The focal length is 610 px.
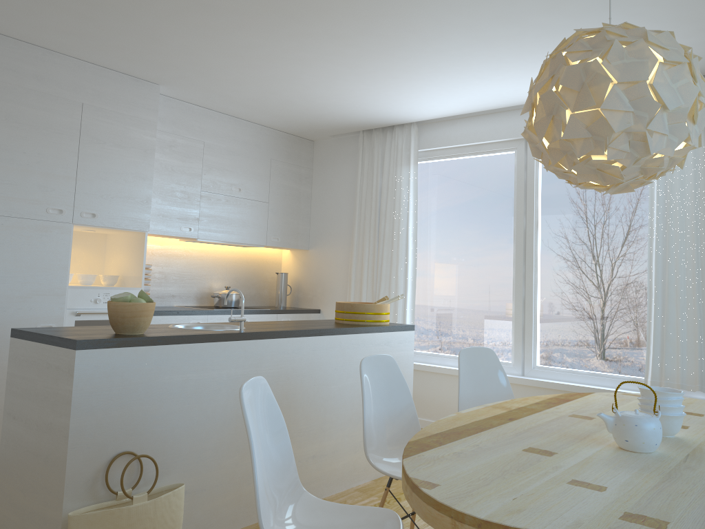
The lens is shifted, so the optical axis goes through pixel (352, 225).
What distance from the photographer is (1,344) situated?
382 cm

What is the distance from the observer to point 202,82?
15.3ft

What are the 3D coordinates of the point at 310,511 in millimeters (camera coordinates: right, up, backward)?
(-138, -932, -1991)

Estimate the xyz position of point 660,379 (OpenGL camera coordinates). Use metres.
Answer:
(2.06, -1.02, -4.08)

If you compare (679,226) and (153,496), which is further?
(679,226)

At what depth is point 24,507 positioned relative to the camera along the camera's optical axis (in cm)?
250

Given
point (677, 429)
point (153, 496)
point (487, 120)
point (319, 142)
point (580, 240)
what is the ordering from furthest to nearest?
point (319, 142)
point (487, 120)
point (580, 240)
point (153, 496)
point (677, 429)

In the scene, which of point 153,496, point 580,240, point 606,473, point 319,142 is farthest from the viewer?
point 319,142

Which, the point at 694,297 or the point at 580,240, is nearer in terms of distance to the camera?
the point at 694,297

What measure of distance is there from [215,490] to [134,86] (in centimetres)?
304

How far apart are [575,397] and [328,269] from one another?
3.55m

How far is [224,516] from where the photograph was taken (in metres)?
2.90

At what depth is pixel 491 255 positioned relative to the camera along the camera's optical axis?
16.8ft

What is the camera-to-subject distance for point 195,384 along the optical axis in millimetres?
2795

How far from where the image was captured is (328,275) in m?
6.13

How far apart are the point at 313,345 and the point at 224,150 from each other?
2.65 metres

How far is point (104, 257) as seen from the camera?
4987mm

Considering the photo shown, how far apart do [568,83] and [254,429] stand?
154cm

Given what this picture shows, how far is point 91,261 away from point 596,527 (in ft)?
14.7

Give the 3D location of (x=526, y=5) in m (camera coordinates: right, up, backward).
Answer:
(0.91, 1.16, -3.19)

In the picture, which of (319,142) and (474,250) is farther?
(319,142)

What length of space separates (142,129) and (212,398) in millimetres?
2532

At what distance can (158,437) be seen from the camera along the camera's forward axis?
2.64 metres
